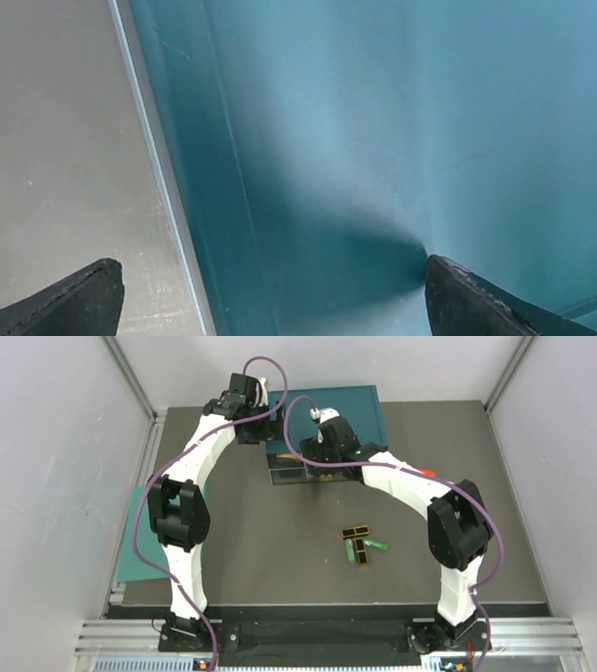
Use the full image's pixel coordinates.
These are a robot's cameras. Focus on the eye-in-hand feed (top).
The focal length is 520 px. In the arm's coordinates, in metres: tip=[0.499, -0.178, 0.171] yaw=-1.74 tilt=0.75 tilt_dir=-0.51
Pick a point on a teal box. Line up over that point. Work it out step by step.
Teal box: at (394, 149)
Spot straight below the gripper: (271, 269)
Error right in the image ≈ 0.033 m
Error up in the image ≈ 0.035 m
Image right, in the arm's axes = (cos(yaw), sin(yaw)) = (cos(-1.74), sin(-1.74)) = (-0.168, -0.986)
Image up, in the arm's axes = (-sin(yaw), cos(yaw)) = (0.986, -0.168)
Move = error right · image right + error up · image up = 0.033 · (-0.168, -0.986) + 0.035 · (0.986, -0.168) = (0.029, -0.038) m
Target = tip + move = (0.499, -0.178) + (0.029, -0.038) = (0.528, -0.216) m
Distance to move = √(0.029² + (-0.038)²) = 0.048 m
Lined up before the move (within 0.02 m)? 0.048 ≥ 0.02, so no
